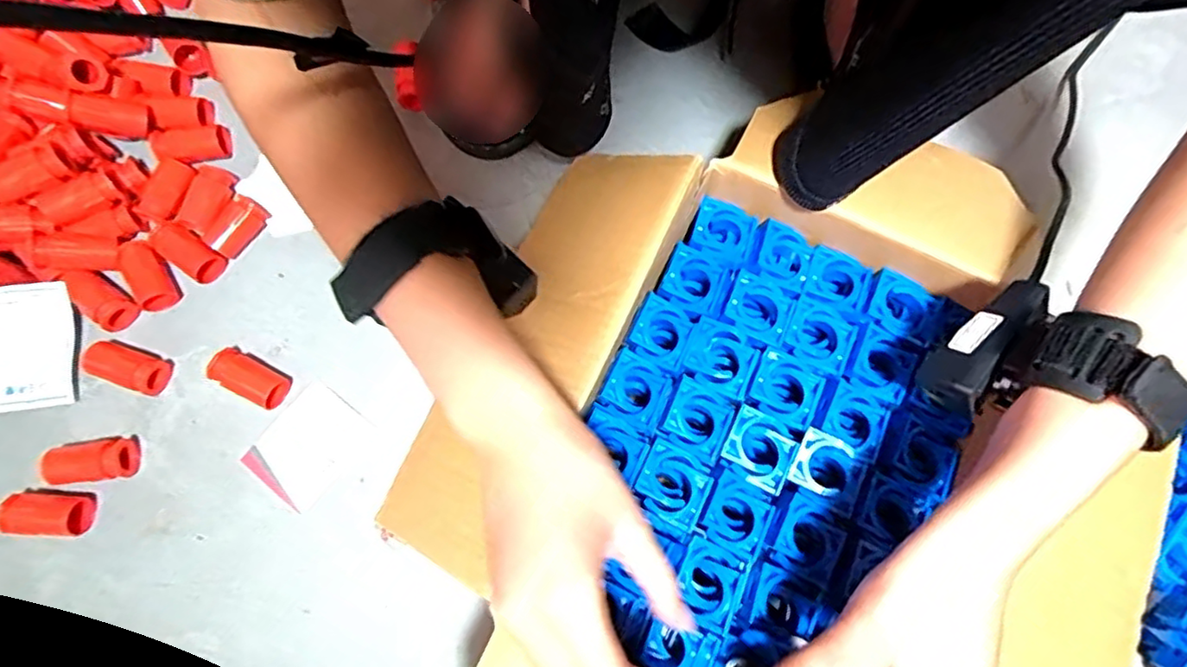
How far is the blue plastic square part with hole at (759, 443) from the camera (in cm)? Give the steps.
Opposite edges: (728, 435), (790, 464)
Actual size ≈ 4.1 cm
Size in pixels = √((790 - 728)² + (464 - 435)²) = 68 px
Focal length ≈ 610 px
Distance = focal length · actual size / size in pixels = 610 · 4.1 / 68 = 36.8 cm
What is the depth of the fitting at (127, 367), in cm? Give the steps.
Opposite edges: (83, 352), (169, 381)
Actual size ≈ 5.9 cm
Size in pixels = √((169 - 83)² + (381 - 352)²) = 91 px
Distance = focal length · actual size / size in pixels = 610 · 5.9 / 91 = 39.5 cm
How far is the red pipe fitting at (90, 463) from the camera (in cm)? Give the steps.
Opposite edges: (39, 468), (141, 454)
Actual size ≈ 6.5 cm
Size in pixels = √((141 - 39)² + (468 - 454)²) = 103 px
Distance = focal length · actual size / size in pixels = 610 · 6.5 / 103 = 38.5 cm
